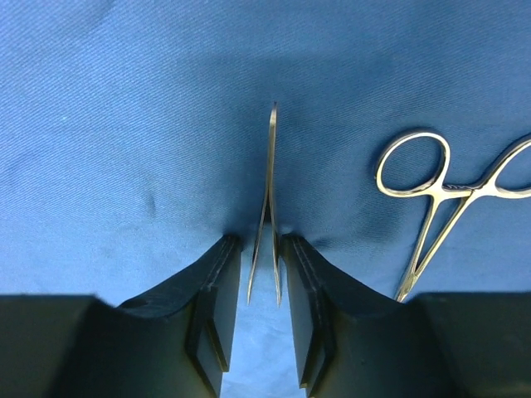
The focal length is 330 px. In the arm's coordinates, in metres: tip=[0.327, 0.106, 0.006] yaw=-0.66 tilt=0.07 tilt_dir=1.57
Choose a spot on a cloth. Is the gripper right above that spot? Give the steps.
Cloth: at (135, 103)
Where the gripper would land: (257, 238)
Error right in the image ≈ -0.035 m
Error up in the image ≈ 0.071 m
Image right, in the arm's axes = (cos(yaw), sin(yaw)) = (cos(-0.66), sin(-0.66)) = (0.790, -0.613)
Image up, in the arm's axes = (-sin(yaw), cos(yaw)) = (0.613, 0.790)
Move = error right × image right + error up × image up = -0.035 × (0.790, -0.613) + 0.071 × (0.613, 0.790) = (0.016, 0.078) m
Target = tip + move = (0.327, 0.106) + (0.016, 0.078) = (0.343, 0.184) m
Length of the move = √(0.016² + 0.078²) = 0.080 m
Lined up (within 0.02 m)? 0.080 ≥ 0.02, so no
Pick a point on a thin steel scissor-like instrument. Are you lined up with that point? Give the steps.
Thin steel scissor-like instrument: at (440, 191)
Where the gripper would land: (257, 238)
Error right in the image ≈ 0.066 m
Error up in the image ≈ 0.039 m
Image right, in the arm's axes = (cos(yaw), sin(yaw)) = (cos(-0.66), sin(-0.66)) = (0.790, -0.613)
Image up, in the arm's axes = (-sin(yaw), cos(yaw)) = (0.613, 0.790)
Move = error right × image right + error up × image up = 0.066 × (0.790, -0.613) + 0.039 × (0.613, 0.790) = (0.076, -0.010) m
Target = tip + move = (0.327, 0.106) + (0.076, -0.010) = (0.403, 0.096) m
Length of the move = √(0.076² + (-0.010)²) = 0.077 m
Lined up (within 0.02 m)? 0.077 ≥ 0.02, so no
